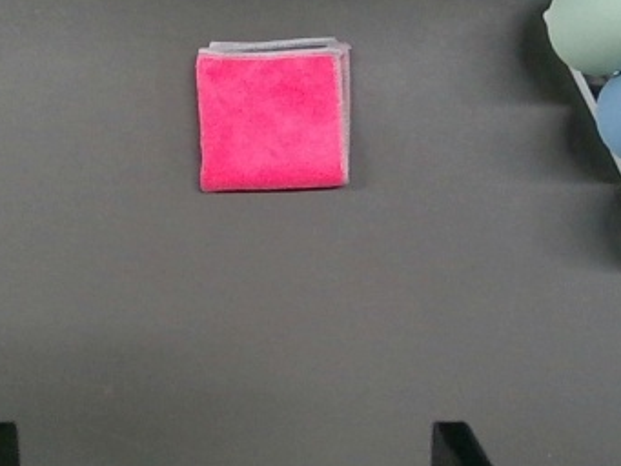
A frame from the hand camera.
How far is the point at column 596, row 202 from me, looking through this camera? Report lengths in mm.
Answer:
597 mm
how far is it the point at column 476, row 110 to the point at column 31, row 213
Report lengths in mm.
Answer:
387 mm
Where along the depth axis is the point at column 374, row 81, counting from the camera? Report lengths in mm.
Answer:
583 mm
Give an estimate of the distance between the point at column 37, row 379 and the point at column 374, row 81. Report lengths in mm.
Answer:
391 mm
